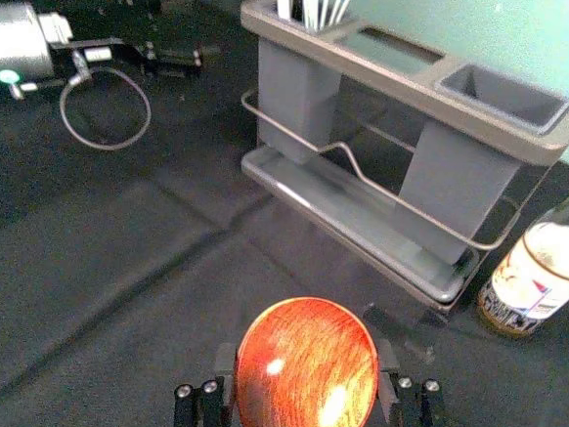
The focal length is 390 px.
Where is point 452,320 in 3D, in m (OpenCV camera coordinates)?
(0.132, 0.085, 0.304)

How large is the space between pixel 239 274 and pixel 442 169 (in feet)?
0.587

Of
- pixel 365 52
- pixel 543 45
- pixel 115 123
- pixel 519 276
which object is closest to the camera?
pixel 519 276

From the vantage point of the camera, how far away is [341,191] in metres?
0.381

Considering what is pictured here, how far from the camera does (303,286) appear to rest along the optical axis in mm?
321

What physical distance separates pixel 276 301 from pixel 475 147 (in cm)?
18.3

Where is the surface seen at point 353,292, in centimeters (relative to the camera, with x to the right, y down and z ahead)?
(5.7, 6.5, 31.9)

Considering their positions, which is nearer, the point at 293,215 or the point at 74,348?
the point at 74,348

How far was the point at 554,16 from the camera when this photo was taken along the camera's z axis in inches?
24.32

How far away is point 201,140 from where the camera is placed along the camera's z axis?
43.6 centimetres

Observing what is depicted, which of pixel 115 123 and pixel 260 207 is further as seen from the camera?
pixel 115 123

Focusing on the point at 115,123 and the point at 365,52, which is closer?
the point at 115,123

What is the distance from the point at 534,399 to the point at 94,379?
1.013ft

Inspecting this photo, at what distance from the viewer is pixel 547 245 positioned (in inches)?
9.19

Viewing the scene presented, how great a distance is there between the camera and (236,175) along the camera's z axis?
0.402 m

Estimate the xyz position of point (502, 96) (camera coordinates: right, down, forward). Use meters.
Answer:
(0.136, -0.073, 0.241)

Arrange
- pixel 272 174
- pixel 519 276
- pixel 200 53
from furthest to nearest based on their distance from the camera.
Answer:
pixel 272 174 → pixel 200 53 → pixel 519 276

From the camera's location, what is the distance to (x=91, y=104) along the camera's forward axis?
0.468 meters

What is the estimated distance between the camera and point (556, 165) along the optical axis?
17.52 inches

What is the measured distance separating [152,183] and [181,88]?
0.584ft

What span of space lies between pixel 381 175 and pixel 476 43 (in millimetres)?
474

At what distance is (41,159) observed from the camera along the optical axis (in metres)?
0.402

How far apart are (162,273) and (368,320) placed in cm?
17.3
